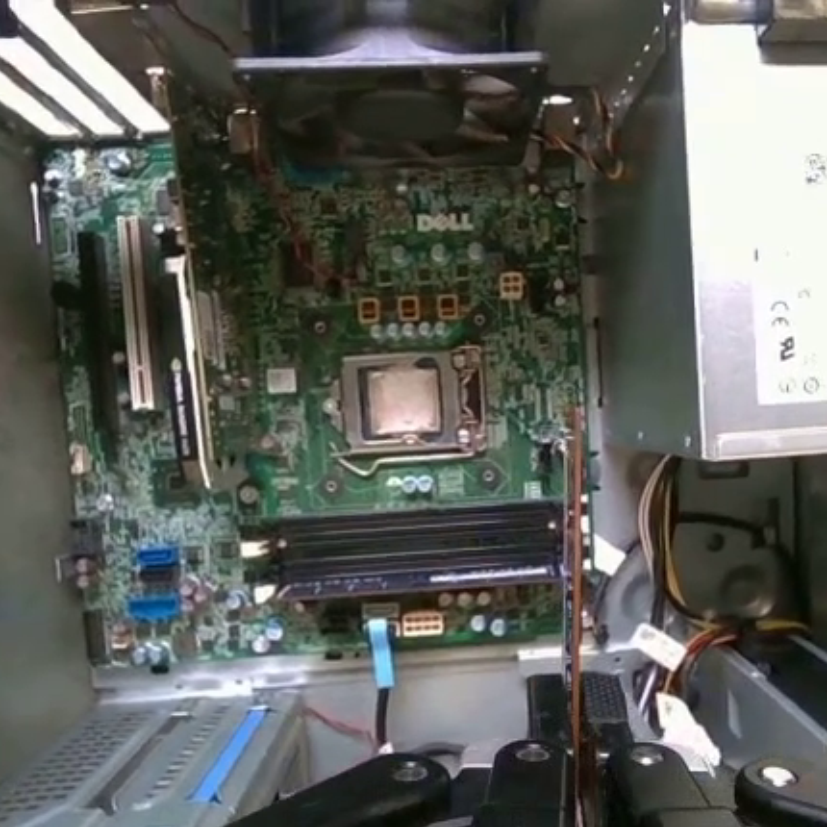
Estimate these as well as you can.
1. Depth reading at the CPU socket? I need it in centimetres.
36 cm
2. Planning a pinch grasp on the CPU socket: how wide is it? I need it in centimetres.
5 cm
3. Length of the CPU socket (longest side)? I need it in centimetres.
7 cm
